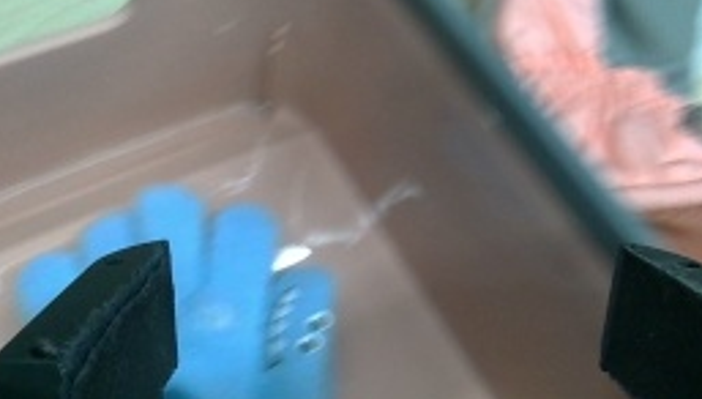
From where the picture was taken, point (143, 203) is about 17.8 cm away.
Taking depth into account, point (351, 50) and point (31, 91) are 9.3 cm apart.
Measured from the camera, point (351, 50) is 18.1 cm away.
Along the camera's viewing axis, point (159, 214) is 17.7 cm out.
From the viewpoint of this photo, point (670, 351) is 8.2 cm away.
Checking point (599, 72) against point (31, 91), the farther from the camera turns out to be point (599, 72).
The z-distance from the camera to point (304, 269) is 19.6 cm.
